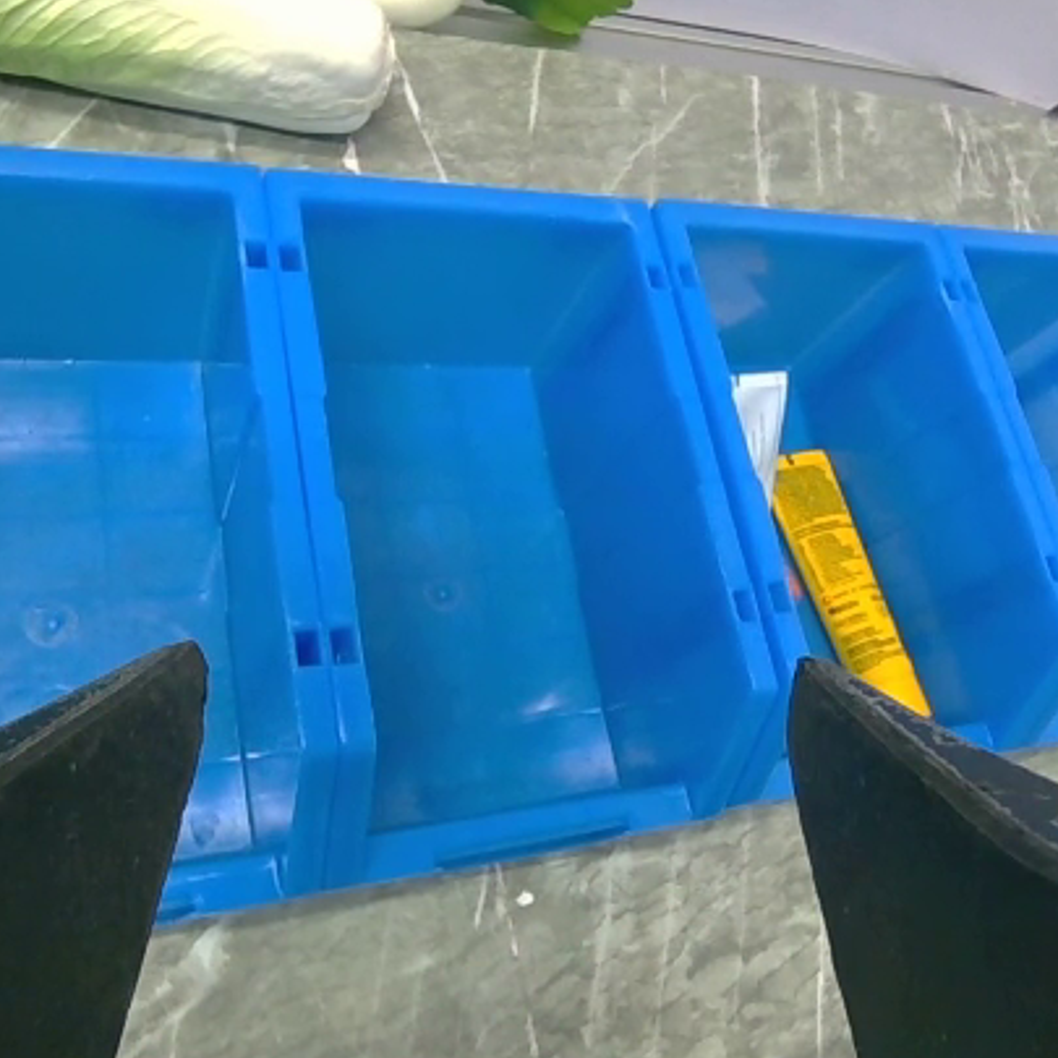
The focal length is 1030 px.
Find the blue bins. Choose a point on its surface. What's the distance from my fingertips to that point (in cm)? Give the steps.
Where the fingertips would meet: pixel (494, 677), depth: about 14.9 cm
Blue bins: pixel (280, 445), depth: about 31.6 cm
Ahead = object depth - fingertip depth = 31.6 - 14.9 = 16.7 cm
Right of the fingertips: about -7.3 cm
Down from the fingertips: about -5.2 cm
Distance = sqrt(ahead^2 + right^2 + down^2) = sqrt(16.7^2 + (-7.3)^2 + (-5.2)^2) = 19.0 cm
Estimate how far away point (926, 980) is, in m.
0.096
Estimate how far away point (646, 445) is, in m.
0.403
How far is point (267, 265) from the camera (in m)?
0.338
